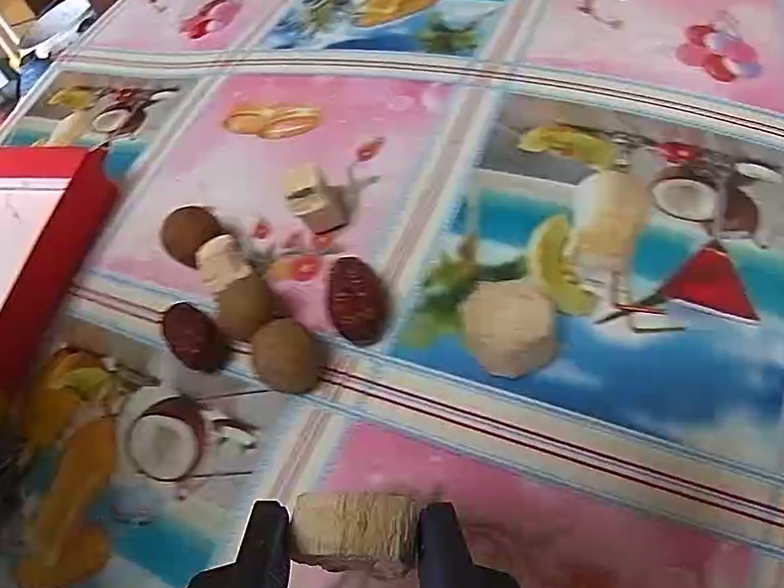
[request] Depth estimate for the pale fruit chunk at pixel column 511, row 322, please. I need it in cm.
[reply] 16.3
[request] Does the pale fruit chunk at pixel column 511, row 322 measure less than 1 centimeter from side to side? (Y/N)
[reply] N
